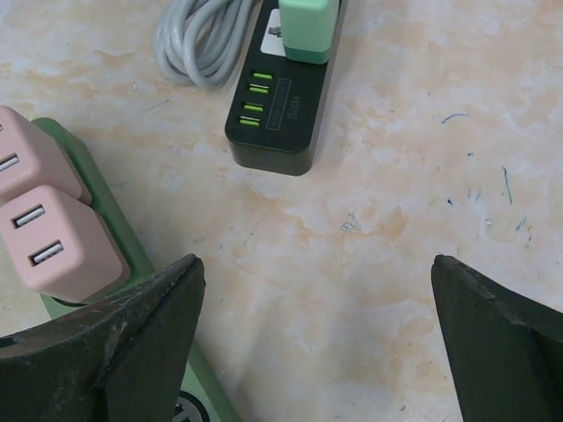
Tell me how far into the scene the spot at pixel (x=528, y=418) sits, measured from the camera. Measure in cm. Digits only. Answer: 7.6
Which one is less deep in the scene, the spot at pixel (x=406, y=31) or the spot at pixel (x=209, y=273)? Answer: spot at pixel (x=209, y=273)
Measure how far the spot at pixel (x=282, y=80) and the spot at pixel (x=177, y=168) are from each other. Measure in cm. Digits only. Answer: 8.3
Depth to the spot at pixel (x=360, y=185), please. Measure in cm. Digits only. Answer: 25.3
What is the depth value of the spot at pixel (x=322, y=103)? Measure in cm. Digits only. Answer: 25.2
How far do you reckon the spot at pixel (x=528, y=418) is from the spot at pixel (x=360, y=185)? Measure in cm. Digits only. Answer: 18.5
